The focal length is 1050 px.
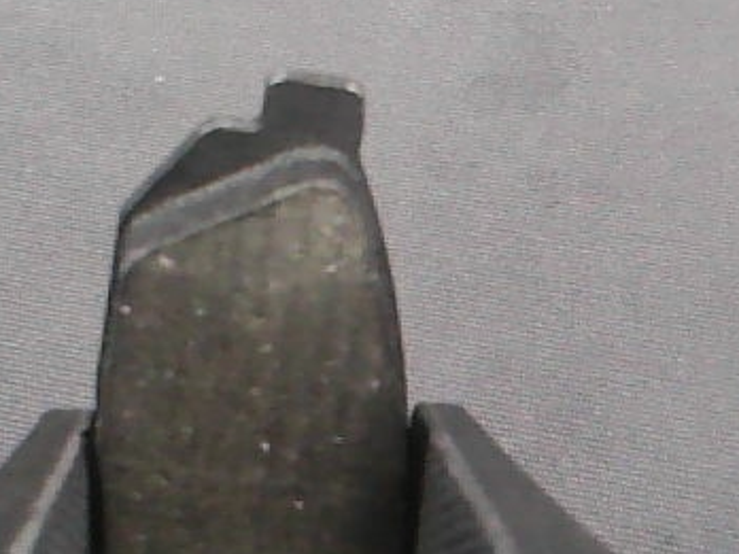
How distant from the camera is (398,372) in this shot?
11.8 centimetres

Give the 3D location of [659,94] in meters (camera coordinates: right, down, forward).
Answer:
(0.125, -0.080, 0.473)

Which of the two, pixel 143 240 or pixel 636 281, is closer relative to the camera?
pixel 143 240

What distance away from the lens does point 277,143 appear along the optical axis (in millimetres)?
122

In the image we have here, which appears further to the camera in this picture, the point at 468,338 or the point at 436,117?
the point at 436,117

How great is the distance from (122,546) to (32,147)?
0.38 m

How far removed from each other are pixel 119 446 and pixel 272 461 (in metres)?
0.02

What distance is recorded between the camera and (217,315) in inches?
4.46

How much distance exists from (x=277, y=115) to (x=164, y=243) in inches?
0.94

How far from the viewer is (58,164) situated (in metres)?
0.45

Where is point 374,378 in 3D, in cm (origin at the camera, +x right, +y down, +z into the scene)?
(0.1, 1.1, 11.6)

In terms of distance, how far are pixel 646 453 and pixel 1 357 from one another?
24.5cm

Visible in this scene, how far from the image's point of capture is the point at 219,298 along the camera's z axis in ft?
0.37

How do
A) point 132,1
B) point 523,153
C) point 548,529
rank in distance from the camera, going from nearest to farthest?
point 548,529
point 523,153
point 132,1

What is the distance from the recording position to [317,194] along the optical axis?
0.372 ft

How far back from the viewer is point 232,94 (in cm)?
47.3

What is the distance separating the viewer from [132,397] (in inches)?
4.44

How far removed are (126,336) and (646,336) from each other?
1.080 ft

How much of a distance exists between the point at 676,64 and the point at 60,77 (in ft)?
0.91

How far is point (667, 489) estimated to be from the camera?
38.6cm

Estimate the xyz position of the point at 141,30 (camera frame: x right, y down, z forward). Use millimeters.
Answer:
(-109, -118, 491)

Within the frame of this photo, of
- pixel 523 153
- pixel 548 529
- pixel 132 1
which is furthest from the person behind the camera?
pixel 132 1

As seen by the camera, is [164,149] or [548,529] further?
[164,149]
